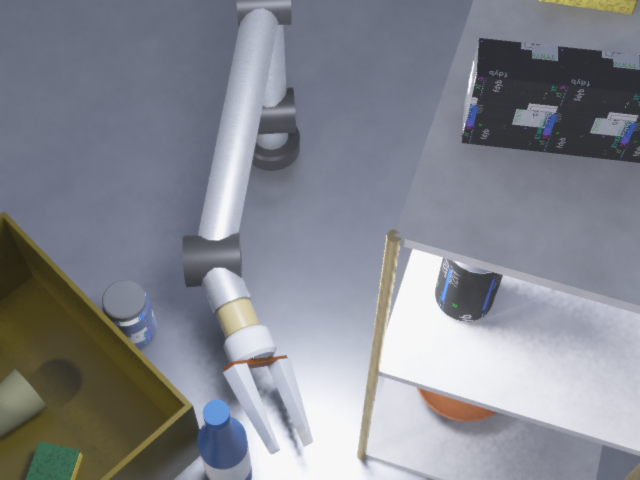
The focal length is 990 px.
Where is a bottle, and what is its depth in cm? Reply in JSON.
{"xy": [223, 444], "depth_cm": 115.3}
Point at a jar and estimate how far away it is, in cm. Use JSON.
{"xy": [130, 311], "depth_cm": 131.0}
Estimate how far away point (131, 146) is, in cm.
157.2
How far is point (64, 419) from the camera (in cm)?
134.1
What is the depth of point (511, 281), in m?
1.12
